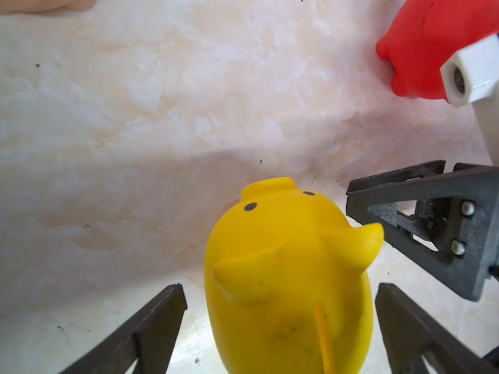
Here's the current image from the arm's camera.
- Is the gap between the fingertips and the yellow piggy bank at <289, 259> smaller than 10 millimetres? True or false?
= False.
